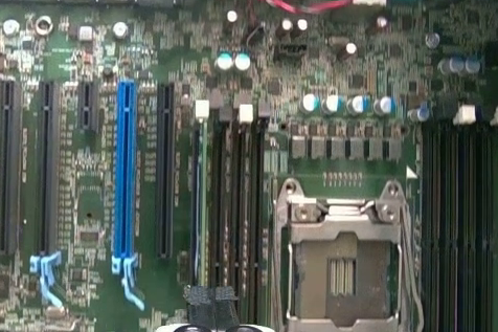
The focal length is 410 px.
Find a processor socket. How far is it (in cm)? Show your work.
Pixel: (345, 273)
Opposite edges: (274, 269), (402, 271)
Size in pixels = √((402 − 274)² + (271 − 269)²) = 128 px
Real size ≈ 7.1 cm
Distance from the camera = focal length × real size / size in pixels = 410 × 7.1 / 128 = 22.7 cm
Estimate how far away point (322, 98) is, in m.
0.22
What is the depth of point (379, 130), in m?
0.22
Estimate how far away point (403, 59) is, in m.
0.23
